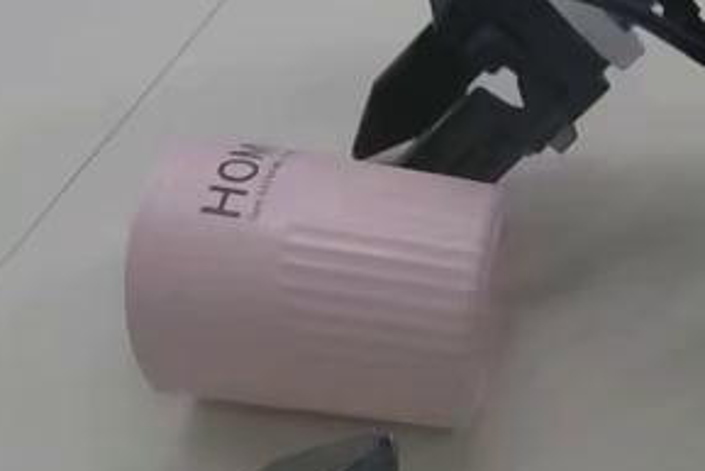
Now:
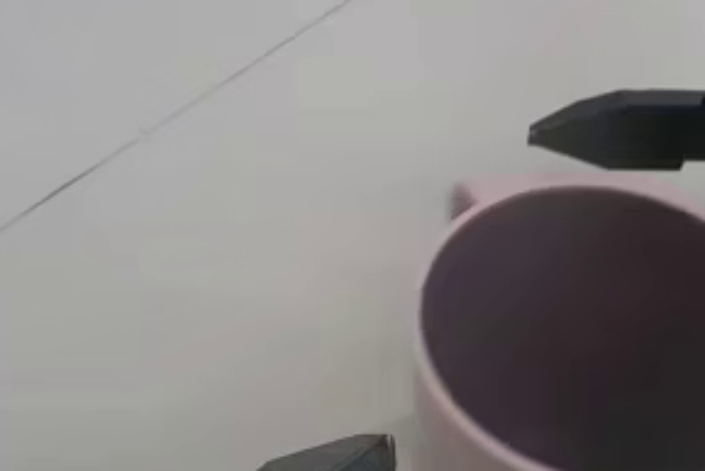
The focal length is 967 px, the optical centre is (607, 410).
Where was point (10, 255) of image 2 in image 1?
out of view
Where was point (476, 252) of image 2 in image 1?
moved
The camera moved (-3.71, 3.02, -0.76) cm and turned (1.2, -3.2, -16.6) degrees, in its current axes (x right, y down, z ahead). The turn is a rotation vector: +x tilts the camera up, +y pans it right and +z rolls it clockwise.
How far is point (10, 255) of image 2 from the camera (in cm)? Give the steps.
In image 1: out of view, so can't triangulate
Estimated depth ≈ 31.4 cm
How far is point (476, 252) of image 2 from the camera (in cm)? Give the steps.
In image 1: it moved, so can't triangulate
Estimated depth ≈ 23.6 cm
